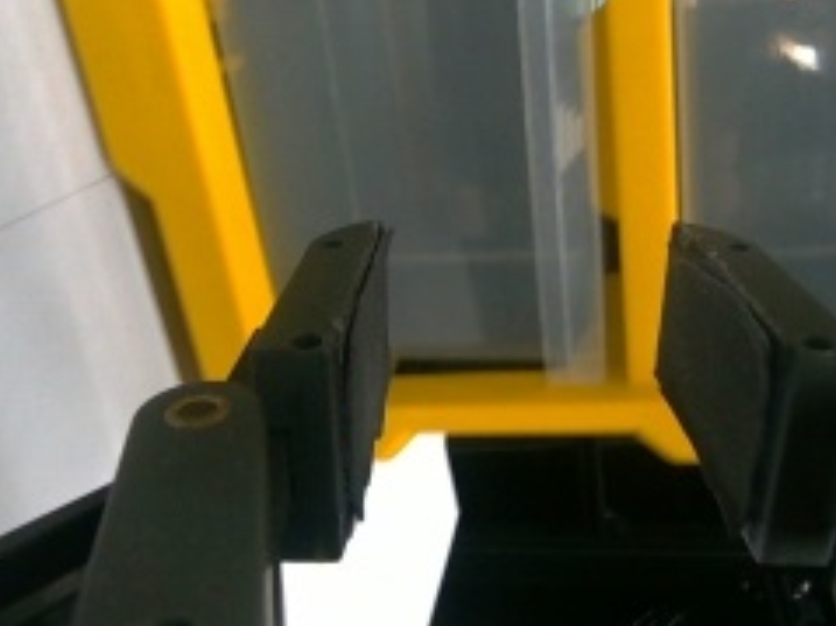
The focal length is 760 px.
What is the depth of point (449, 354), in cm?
18.1
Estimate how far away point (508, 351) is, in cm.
17.7
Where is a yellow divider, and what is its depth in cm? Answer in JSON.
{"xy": [638, 110], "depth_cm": 14.8}
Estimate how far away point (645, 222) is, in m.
0.156
